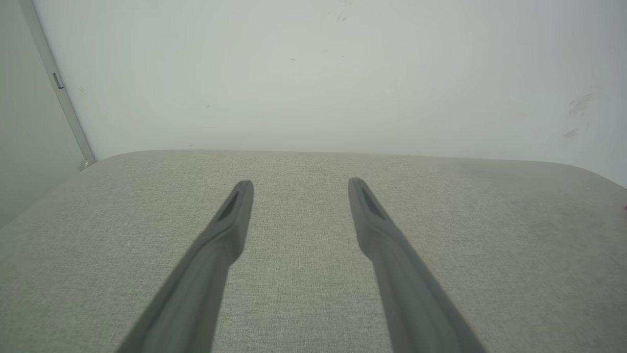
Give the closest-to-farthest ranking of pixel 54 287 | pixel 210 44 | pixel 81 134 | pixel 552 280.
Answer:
1. pixel 54 287
2. pixel 552 280
3. pixel 210 44
4. pixel 81 134

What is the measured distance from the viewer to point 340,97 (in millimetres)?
621

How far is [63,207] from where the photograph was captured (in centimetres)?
31.9

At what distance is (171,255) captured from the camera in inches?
9.91

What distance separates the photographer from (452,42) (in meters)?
0.568

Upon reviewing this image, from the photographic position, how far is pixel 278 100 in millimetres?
619

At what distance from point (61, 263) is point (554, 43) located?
3.359ft

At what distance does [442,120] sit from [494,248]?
1.531 feet

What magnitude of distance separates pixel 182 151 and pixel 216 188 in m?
0.183

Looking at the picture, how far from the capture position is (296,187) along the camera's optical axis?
0.370 m

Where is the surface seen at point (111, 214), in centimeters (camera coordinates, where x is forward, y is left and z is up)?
(30.5, 26.0, -6.1)

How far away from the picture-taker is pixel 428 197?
0.364 metres

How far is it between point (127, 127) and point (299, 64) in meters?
0.492

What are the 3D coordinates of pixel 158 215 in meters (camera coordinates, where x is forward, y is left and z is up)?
(0.304, 0.196, -0.062)

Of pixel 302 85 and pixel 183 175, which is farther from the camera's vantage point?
pixel 302 85

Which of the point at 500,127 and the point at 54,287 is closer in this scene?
the point at 54,287

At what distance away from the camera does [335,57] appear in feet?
1.882

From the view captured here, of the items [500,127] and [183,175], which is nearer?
[183,175]

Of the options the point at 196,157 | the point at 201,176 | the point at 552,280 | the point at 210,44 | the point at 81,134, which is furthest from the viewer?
the point at 81,134

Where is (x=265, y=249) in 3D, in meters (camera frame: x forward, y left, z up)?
(0.265, 0.051, -0.090)

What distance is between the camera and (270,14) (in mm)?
527

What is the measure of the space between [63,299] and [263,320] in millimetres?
184

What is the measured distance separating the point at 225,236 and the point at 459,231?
0.318 metres
